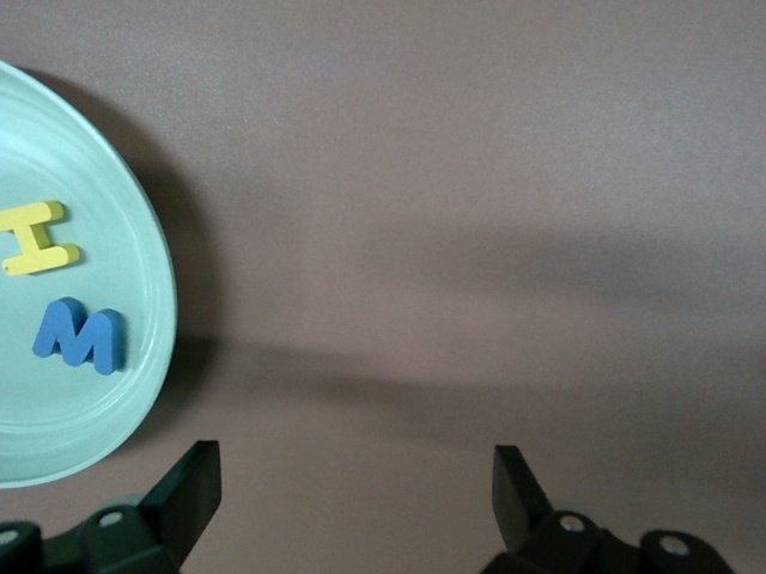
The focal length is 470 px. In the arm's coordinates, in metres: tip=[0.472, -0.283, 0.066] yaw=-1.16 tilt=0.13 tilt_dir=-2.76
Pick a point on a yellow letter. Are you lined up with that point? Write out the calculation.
Yellow letter: at (25, 220)
Where the gripper would land: (367, 381)
Offset right in the image ≈ -0.150 m
Offset up in the image ≈ 0.085 m
Image right, in the arm's axes = (cos(yaw), sin(yaw)) = (cos(-1.16), sin(-1.16)) = (0.399, -0.917)
Image up, in the arm's axes = (-sin(yaw), cos(yaw)) = (0.917, 0.399)
Move = offset right × image right + offset up × image up = -0.150 × (0.399, -0.917) + 0.085 × (0.917, 0.399) = (0.018, 0.171) m
Target = tip + move = (0.472, -0.283) + (0.018, 0.171) = (0.490, -0.112) m
Length of the move = √(0.018² + 0.171²) = 0.172 m
Lined up (within 0.02 m)? 0.172 ≥ 0.02, so no
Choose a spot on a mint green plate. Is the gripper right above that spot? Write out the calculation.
Mint green plate: at (67, 415)
Where the gripper would land: (367, 381)
Offset right in the image ≈ -0.152 m
Offset up in the image ≈ -0.013 m
Image right, in the arm's axes = (cos(yaw), sin(yaw)) = (cos(-1.16), sin(-1.16)) = (0.399, -0.917)
Image up, in the arm's axes = (-sin(yaw), cos(yaw)) = (0.917, 0.399)
Move = offset right × image right + offset up × image up = -0.152 × (0.399, -0.917) + (-0.013) × (0.917, 0.399) = (-0.073, 0.134) m
Target = tip + move = (0.472, -0.283) + (-0.073, 0.134) = (0.399, -0.149) m
Length of the move = √((-0.073)² + 0.134²) = 0.153 m
Lined up (within 0.02 m)? 0.153 ≥ 0.02, so no
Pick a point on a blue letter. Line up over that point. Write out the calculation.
Blue letter: at (84, 337)
Where the gripper would land: (367, 381)
Offset right in the image ≈ -0.133 m
Offset up in the image ≈ 0.030 m
Image right, in the arm's axes = (cos(yaw), sin(yaw)) = (cos(-1.16), sin(-1.16)) = (0.399, -0.917)
Image up, in the arm's axes = (-sin(yaw), cos(yaw)) = (0.917, 0.399)
Move = offset right × image right + offset up × image up = -0.133 × (0.399, -0.917) + 0.030 × (0.917, 0.399) = (-0.026, 0.134) m
Target = tip + move = (0.472, -0.283) + (-0.026, 0.134) = (0.446, -0.149) m
Length of the move = √((-0.026)² + 0.134²) = 0.136 m
Lined up already (within 0.02 m)? 0.136 ≥ 0.02, so no
